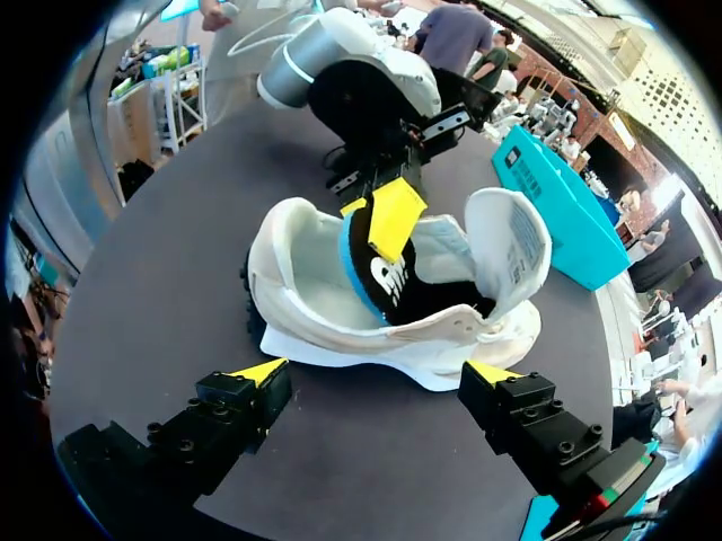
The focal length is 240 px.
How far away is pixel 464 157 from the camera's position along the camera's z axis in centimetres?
50.1

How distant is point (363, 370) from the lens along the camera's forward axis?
19.8 cm

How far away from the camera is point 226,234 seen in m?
0.221

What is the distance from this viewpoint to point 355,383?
0.623 feet

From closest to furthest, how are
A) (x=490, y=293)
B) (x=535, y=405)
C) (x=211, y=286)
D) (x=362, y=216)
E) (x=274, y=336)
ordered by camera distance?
1. (x=535, y=405)
2. (x=362, y=216)
3. (x=490, y=293)
4. (x=274, y=336)
5. (x=211, y=286)

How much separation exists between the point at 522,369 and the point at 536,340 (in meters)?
0.058

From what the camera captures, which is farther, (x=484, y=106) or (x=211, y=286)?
(x=484, y=106)

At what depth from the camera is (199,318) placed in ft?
0.562

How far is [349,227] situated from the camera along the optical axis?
0.110m

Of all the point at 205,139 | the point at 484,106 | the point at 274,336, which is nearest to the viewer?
the point at 274,336

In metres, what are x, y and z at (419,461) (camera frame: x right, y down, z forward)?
(0.038, 0.166, 0.165)

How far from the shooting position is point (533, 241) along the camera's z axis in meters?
0.095

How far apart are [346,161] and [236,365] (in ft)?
0.651

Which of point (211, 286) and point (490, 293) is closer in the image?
point (490, 293)

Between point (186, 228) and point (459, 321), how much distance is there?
29.1 centimetres

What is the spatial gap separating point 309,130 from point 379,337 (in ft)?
1.359

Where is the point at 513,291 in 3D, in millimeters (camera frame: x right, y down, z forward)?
(70, 7, 107)

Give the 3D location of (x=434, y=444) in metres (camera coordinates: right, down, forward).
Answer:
(0.054, 0.156, 0.177)

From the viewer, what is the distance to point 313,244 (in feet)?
0.527

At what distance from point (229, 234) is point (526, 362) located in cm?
39.2

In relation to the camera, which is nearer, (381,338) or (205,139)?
(381,338)

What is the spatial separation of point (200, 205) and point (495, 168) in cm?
65.2

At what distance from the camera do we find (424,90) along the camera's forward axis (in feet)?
0.630
